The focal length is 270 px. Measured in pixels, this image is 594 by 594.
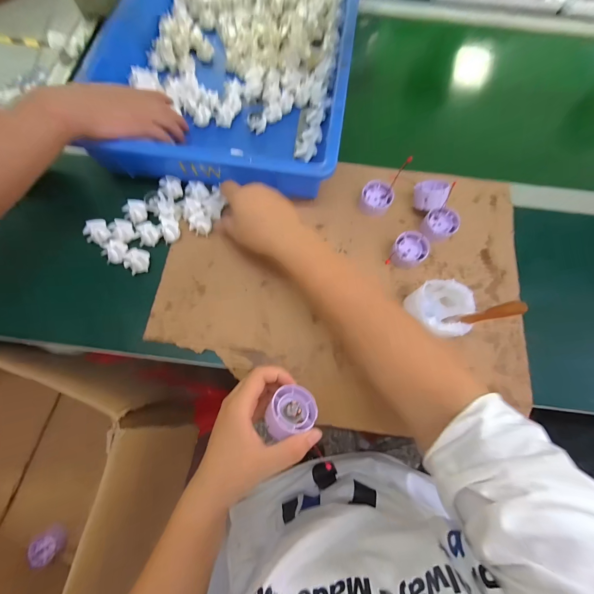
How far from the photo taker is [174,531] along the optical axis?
244mm

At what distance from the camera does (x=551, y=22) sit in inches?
22.59

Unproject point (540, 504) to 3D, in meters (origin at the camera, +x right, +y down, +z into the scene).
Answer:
(0.146, 0.125, 0.161)

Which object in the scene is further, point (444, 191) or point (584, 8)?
point (584, 8)

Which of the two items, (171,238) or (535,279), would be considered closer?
(171,238)

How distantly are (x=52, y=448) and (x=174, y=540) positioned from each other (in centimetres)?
51.0

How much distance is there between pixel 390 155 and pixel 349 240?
920 mm

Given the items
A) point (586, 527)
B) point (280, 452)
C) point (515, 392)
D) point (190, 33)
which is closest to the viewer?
point (586, 527)

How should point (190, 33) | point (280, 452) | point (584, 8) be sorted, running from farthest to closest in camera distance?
point (584, 8)
point (190, 33)
point (280, 452)

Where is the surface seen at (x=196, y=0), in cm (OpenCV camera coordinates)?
(-19.0, -56.2, 50.6)

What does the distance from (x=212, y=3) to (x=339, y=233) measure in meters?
0.52

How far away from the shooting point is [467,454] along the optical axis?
0.20 m

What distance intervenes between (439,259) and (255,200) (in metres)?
0.28

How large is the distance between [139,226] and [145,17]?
0.39 m

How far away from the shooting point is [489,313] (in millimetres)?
282

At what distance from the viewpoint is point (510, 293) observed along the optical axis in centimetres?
38.2

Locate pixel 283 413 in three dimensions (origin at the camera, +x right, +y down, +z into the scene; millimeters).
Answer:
(-13, 113, 258)

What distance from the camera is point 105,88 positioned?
307 millimetres

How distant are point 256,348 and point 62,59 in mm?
753

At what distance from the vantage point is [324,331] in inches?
14.15

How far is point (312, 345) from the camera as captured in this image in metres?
0.36

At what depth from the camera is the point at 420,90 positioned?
0.94 m
